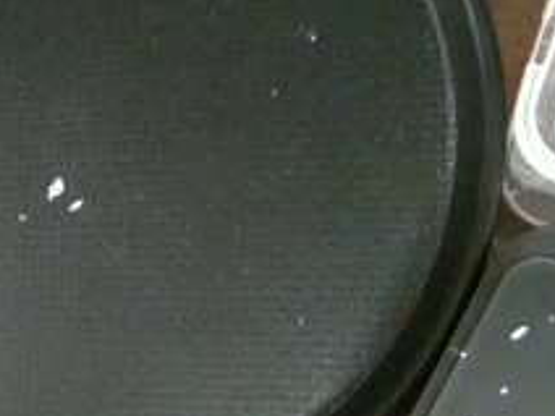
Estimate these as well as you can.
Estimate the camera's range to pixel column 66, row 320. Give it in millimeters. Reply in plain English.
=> Roughly 379 mm.
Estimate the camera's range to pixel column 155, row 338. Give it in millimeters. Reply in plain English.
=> Roughly 374 mm.
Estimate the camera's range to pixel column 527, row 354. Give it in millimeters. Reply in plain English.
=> Roughly 360 mm.
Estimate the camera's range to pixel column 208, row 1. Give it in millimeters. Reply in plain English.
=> Roughly 387 mm.
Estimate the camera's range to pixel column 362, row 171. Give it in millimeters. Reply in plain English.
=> Roughly 373 mm.
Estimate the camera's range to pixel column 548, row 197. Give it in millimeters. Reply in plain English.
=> Roughly 353 mm.
